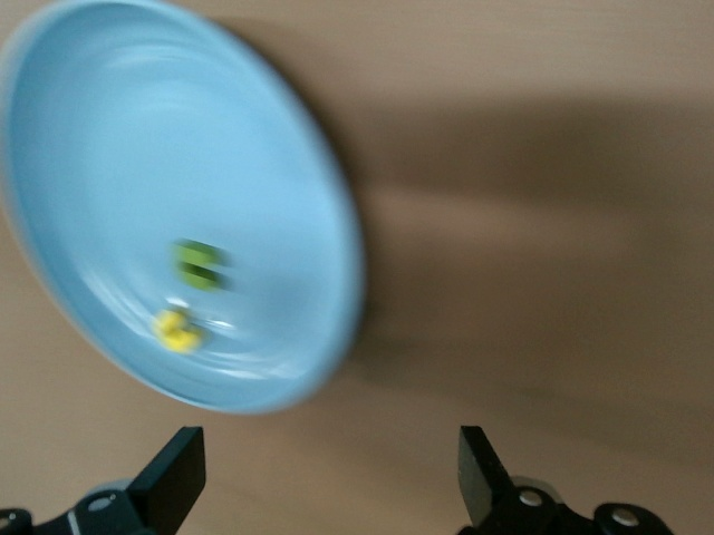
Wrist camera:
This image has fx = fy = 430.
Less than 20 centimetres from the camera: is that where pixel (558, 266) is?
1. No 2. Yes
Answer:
2.
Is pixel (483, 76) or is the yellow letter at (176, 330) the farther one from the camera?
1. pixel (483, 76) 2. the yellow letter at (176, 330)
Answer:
2.
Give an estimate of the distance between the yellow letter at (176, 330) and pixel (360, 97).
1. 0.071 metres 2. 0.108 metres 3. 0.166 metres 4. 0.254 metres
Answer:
3.
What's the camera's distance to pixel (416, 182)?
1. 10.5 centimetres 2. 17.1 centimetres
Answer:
2.
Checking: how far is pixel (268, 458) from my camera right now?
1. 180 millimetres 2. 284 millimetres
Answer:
2.
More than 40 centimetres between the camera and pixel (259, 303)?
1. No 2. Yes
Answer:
1.
